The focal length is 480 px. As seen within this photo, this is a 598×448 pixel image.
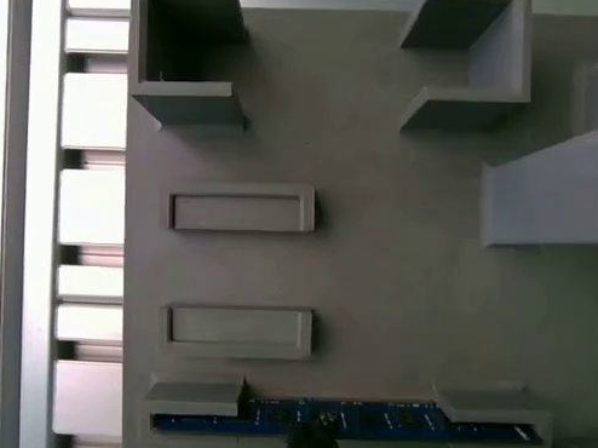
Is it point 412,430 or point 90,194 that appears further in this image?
point 90,194

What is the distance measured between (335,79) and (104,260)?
0.391 ft

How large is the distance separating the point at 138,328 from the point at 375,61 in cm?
14.0

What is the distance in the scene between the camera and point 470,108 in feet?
0.53

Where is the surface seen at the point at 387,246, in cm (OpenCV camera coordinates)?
(3.5, 0.9, 18.9)

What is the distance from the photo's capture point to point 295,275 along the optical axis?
7.39 inches

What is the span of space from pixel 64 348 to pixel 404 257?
0.14 m

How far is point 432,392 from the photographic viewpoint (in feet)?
0.61

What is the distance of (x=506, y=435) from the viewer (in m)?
0.16

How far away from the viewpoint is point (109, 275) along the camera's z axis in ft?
0.64

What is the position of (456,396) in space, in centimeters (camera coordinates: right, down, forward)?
(5.9, 6.5, 17.8)

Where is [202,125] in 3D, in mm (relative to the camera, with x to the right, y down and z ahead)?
(-37, -38, 186)

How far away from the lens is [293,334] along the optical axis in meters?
0.18

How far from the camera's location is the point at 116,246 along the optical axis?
0.20 m

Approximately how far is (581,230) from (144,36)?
14.1 centimetres

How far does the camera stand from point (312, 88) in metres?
0.19

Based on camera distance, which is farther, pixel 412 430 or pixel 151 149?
pixel 151 149

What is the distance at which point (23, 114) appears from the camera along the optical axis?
19.7 cm

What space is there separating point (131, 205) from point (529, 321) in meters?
0.16

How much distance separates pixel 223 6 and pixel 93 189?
0.291ft
